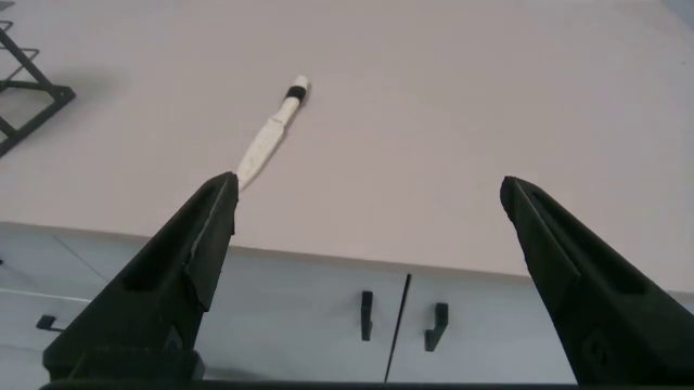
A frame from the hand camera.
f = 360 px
**Question:** What's the distance to the spot at pixel (347, 28) from the camera position?
**Answer:** 24.2 inches

**Question:** camera distance: the spot at pixel (381, 247) less than the knife located at (269, 135)? (Y/N)
**Answer:** Y

**Question:** Give me the depth of the spot at pixel (275, 170).
**Answer:** 14.9 inches

**Question:** I'd like the distance from the camera to the spot at pixel (462, 229).
**Answer:** 12.7 inches

**Question:** Depth estimate for the spot at pixel (389, 269), please.
**Answer:** 12.6 inches

**Question:** For this image, determine the depth of the spot at pixel (299, 157).
**Answer:** 15.4 inches

